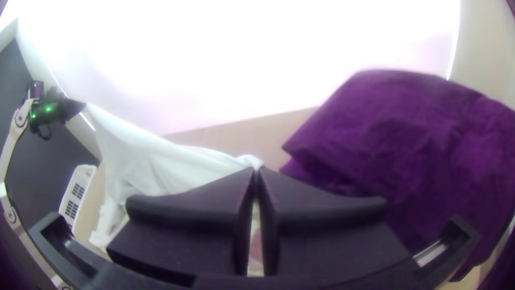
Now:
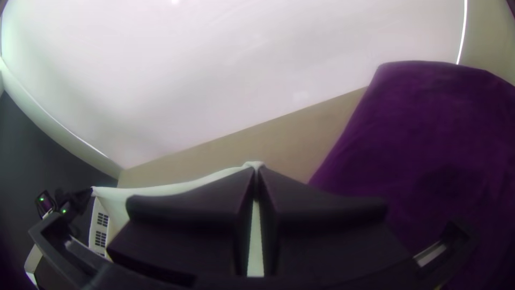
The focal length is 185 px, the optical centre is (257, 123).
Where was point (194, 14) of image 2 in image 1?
[219, 15]
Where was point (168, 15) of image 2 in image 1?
[197, 10]
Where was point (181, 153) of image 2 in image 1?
[177, 134]
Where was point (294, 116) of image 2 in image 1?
[285, 115]
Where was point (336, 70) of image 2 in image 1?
[327, 87]
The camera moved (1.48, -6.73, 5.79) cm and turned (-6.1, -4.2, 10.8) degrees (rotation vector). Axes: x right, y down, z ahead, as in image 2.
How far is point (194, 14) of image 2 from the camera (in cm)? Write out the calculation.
Same point in image 1: (219, 15)
Lens distortion: too large to triangulate
Depth ≈ 34.9 cm
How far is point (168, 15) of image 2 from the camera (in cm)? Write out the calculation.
Same point in image 1: (197, 10)
Lens distortion: too large to triangulate
Depth ≈ 34.5 cm
